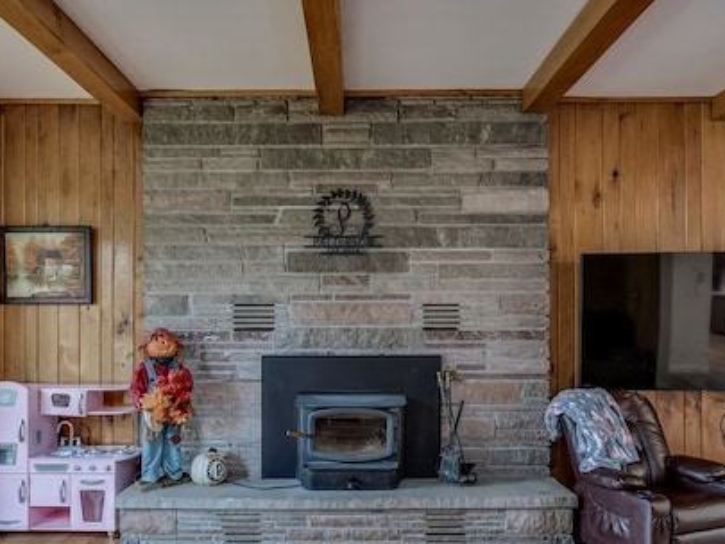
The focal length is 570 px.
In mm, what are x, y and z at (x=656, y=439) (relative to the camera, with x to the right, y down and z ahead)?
(1748, 1002, 3359)

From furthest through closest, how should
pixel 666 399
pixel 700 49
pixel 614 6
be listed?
pixel 666 399 > pixel 700 49 > pixel 614 6

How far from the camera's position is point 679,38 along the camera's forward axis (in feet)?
10.1

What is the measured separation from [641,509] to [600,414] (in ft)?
2.09

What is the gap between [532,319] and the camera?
3.71 meters

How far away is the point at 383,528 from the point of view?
3.18 meters

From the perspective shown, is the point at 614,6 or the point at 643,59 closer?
the point at 614,6

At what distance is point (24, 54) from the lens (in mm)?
3137

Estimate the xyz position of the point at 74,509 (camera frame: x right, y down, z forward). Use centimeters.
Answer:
(-175, 144, 332)

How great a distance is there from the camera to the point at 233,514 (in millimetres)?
3165

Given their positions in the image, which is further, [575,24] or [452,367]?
[452,367]

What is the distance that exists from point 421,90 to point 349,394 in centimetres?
199

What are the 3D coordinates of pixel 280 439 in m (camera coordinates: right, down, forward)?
(-0.53, 1.08, 3.57)

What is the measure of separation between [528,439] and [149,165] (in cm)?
304

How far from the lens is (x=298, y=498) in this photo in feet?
10.5

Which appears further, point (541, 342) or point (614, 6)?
point (541, 342)

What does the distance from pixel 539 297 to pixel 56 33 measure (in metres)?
3.04

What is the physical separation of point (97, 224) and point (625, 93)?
359 centimetres

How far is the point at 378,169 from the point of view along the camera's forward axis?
3.75 metres

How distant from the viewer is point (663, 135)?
3940 mm

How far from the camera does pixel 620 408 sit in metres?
3.42

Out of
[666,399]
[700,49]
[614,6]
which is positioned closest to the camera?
[614,6]

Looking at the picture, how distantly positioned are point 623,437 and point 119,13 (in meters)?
3.49
